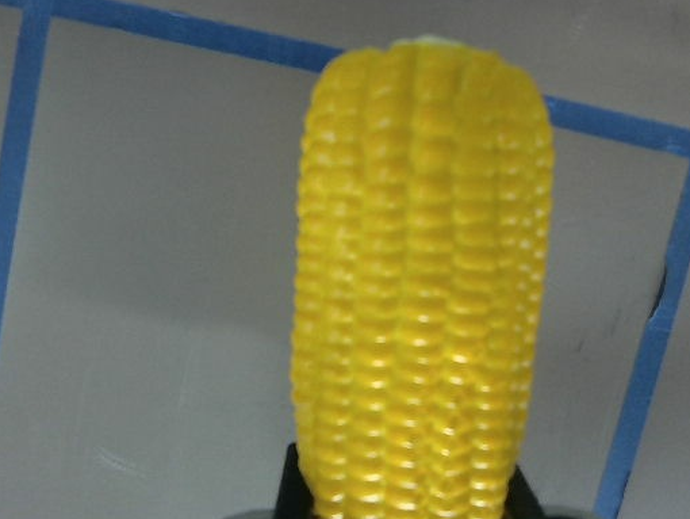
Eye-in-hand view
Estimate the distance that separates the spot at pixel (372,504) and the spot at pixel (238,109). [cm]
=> I'd say 14.5 cm.
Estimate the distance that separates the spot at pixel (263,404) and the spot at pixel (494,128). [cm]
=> I'd say 15.3 cm.
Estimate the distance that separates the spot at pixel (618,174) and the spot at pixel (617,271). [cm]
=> I'd say 3.5 cm.
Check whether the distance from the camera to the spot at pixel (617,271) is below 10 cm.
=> no
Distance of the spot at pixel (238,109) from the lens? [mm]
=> Maybe 217 mm.
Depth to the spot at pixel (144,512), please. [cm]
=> The camera is 23.5 cm from the spot at pixel (144,512).
